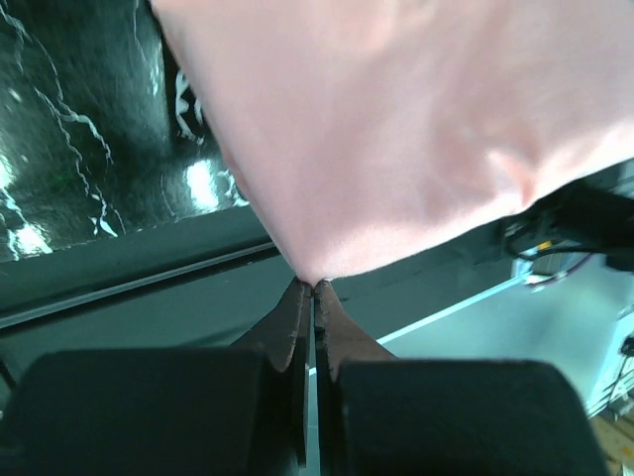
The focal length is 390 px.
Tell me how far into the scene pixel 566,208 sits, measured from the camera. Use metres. 0.40 m.
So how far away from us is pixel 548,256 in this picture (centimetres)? 45 cm.
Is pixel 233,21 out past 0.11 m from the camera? Yes.
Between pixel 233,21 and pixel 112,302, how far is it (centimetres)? 18 cm.
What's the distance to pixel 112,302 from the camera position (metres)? 0.24 m.
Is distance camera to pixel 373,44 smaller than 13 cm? No.
